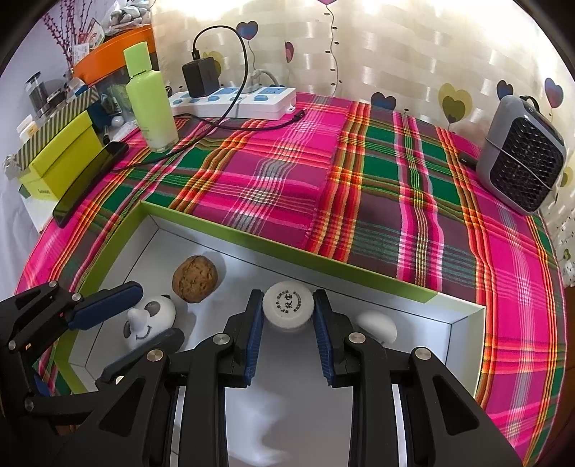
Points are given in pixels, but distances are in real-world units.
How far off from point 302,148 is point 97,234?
0.24 meters

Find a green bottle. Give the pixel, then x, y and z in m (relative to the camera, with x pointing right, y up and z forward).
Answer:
(151,100), at (-0.157, 0.163, 0.183)

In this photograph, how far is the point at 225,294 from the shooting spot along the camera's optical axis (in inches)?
5.26

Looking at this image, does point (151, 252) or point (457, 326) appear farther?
point (151, 252)

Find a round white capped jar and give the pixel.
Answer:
(287, 303)

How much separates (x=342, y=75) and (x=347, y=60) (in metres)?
0.03

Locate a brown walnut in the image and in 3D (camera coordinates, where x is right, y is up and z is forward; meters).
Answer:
(195, 278), at (-0.051, -0.021, 0.117)

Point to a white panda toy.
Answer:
(151, 319)

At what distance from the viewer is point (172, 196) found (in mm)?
187

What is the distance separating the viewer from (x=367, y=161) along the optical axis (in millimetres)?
204

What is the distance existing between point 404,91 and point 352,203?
0.937ft

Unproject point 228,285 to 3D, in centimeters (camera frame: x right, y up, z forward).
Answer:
(-3.7, -2.8, 13.7)

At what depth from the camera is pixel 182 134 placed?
26.3 cm

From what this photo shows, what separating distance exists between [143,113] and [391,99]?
1.209ft

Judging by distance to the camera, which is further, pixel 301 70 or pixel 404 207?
pixel 301 70

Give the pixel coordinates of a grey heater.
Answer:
[521, 154]

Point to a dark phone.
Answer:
[90, 179]

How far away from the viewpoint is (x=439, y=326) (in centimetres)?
11.0

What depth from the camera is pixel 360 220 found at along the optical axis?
161mm

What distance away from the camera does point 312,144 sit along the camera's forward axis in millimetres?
222

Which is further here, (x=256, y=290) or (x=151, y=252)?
(x=151, y=252)

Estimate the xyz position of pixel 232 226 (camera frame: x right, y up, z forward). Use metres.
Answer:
(-0.040, 0.011, 0.164)

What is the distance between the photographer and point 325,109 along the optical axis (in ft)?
0.91
